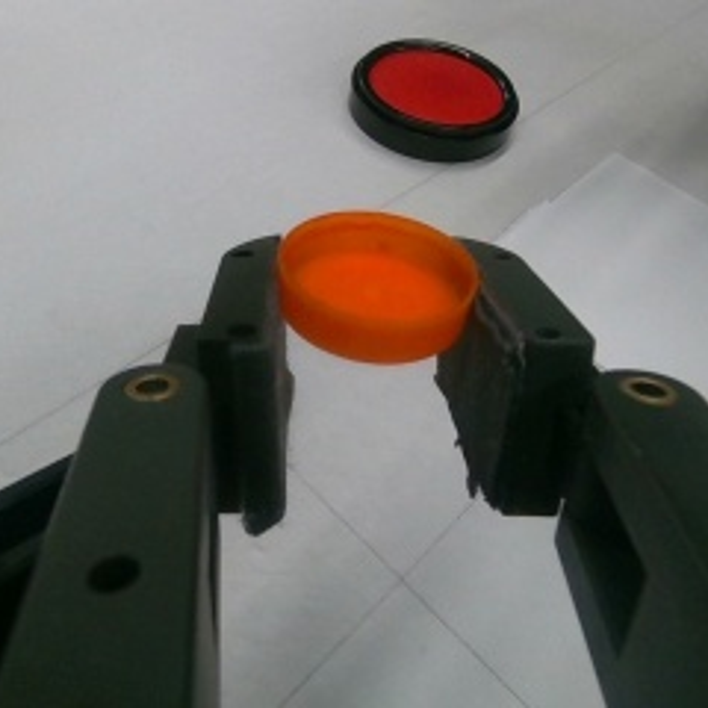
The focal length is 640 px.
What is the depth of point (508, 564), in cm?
15.5
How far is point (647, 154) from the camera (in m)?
0.268
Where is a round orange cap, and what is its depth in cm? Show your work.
Location: (376, 281)
Endpoints: (281, 289), (479, 289)
Size in the image = 479 − 281 = 198 px
Real size ≈ 3.2 cm
Distance from the camera = focal length × real size ÷ size in the image = 640 × 3.2 ÷ 198 = 10.3 cm
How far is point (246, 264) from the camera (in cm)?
10.6
